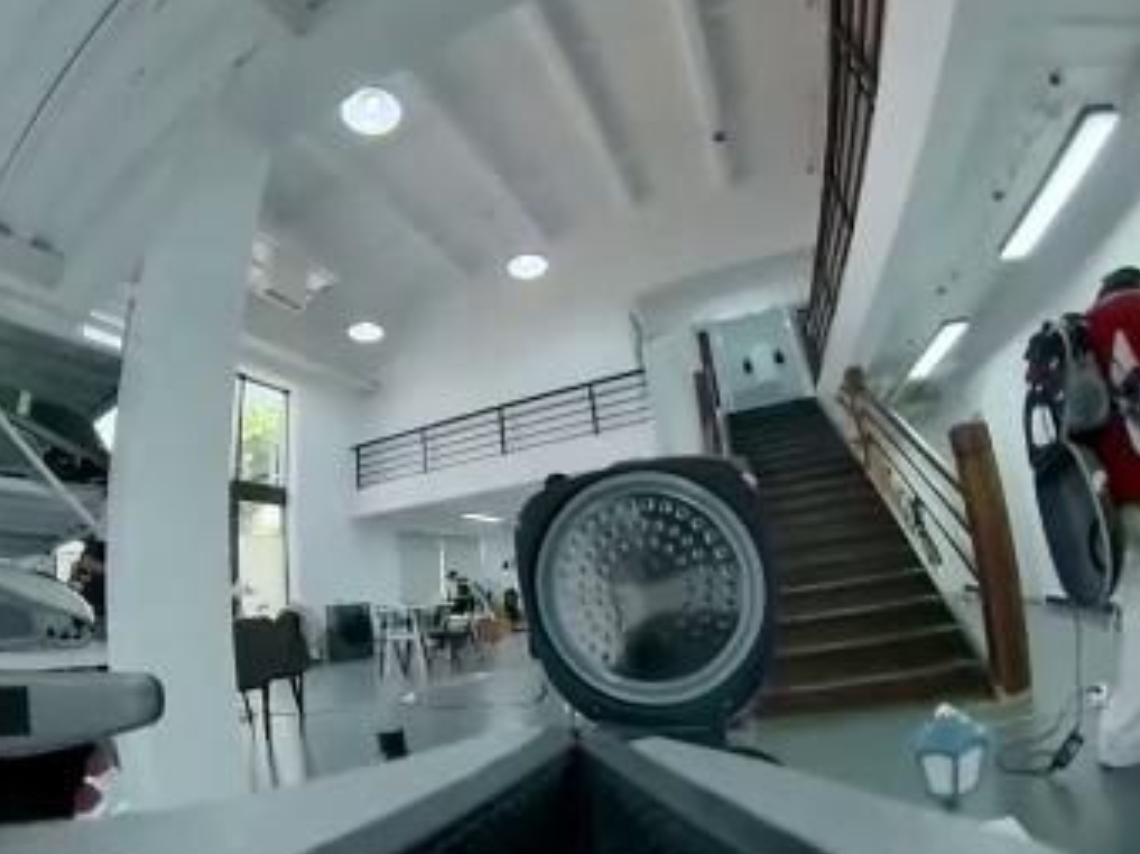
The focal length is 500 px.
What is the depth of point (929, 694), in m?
2.085
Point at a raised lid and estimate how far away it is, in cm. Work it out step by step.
Position in the image: (643, 590)
Endpoints: (522, 601), (771, 601)
Size in the image = 771 - 522 = 249 px
Actual size: about 25.5 cm
Distance from the camera = focal length * actual size / size in the image = 500 * 25.5 / 249 = 51.2 cm
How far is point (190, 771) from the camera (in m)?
0.911
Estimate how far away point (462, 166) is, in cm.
579.3
